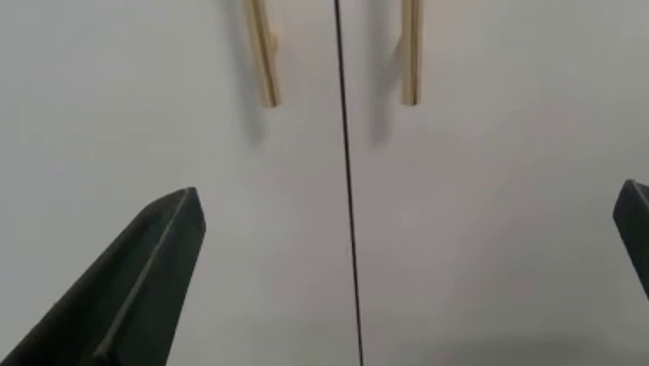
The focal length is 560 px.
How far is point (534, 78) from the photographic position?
0.305m

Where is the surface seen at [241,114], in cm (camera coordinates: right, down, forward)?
(-4.7, -3.9, 32.7)

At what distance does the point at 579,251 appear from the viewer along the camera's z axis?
0.396 m

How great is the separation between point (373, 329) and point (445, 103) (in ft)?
0.747

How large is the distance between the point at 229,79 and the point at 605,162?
23.5cm

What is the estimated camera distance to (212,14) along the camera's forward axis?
289 millimetres

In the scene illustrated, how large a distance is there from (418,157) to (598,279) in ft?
0.645

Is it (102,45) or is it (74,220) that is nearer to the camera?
(102,45)

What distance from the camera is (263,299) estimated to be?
0.444 metres

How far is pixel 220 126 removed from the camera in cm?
33.3

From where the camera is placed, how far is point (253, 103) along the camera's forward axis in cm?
32.3

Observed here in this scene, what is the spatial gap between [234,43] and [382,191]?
0.430ft

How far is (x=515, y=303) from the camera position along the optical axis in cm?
43.9

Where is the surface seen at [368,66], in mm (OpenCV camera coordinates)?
(24, -63, 303)

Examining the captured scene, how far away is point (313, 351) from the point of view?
19.44 inches

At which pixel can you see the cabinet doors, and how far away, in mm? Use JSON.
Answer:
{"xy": [545, 256], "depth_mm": 401}

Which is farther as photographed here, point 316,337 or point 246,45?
point 316,337

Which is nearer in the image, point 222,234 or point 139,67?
point 139,67
